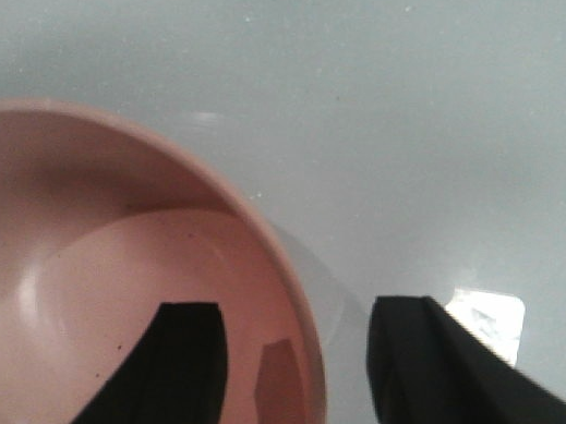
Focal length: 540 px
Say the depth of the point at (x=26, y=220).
6.5 in.
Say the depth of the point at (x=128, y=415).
3.0 in.
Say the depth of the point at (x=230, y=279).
6.8 in.
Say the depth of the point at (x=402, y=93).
6.6 in.
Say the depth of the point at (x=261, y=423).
6.7 in.
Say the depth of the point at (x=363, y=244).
6.9 in.
